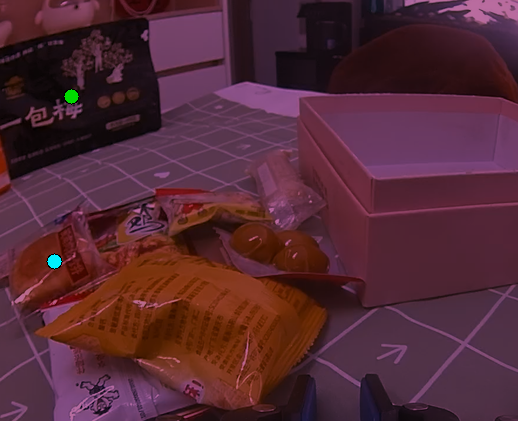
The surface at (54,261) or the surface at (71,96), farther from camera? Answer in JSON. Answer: {"estimate": "surface at (71,96)"}
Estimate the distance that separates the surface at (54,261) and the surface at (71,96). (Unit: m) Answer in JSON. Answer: {"estimate_m": 0.356}
